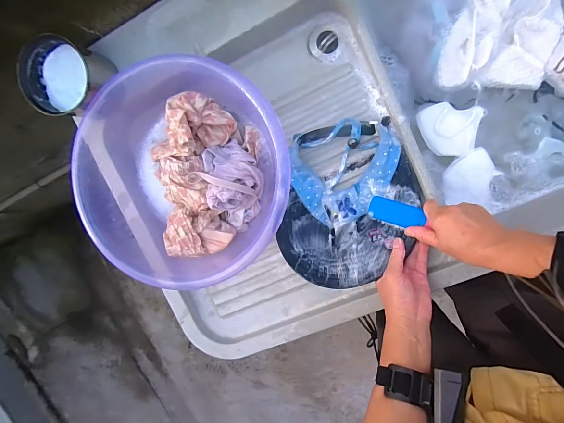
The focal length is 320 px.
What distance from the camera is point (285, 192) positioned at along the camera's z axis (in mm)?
432

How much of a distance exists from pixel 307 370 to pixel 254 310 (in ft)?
3.201

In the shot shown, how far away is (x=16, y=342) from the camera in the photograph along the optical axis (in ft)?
5.076

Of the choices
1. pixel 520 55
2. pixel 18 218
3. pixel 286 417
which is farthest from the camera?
pixel 286 417

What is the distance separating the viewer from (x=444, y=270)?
0.461 meters

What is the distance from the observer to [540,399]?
32.6cm

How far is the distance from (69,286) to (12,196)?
0.658 metres

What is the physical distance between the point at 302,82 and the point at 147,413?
1676 millimetres

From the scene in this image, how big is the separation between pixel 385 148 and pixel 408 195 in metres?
0.081

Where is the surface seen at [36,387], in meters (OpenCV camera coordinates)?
(-1.079, 0.782, 1.529)

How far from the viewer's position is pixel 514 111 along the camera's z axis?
52.8cm

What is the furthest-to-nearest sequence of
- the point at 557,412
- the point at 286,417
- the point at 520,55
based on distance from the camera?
1. the point at 286,417
2. the point at 520,55
3. the point at 557,412

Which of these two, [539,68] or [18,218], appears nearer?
[539,68]

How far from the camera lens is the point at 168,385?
60.30 inches

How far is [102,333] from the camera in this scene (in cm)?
156.3

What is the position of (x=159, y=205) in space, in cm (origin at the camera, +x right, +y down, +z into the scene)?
(-21.1, -1.0, 58.1)

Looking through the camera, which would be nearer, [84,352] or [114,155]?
[114,155]

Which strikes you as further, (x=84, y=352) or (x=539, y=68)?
(x=84, y=352)

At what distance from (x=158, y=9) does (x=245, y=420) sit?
5.135ft

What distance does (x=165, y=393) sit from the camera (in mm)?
1532

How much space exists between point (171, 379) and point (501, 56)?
5.476 ft

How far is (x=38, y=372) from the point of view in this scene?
1524 millimetres

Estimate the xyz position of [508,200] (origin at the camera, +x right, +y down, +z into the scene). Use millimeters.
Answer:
(413, -20, 543)
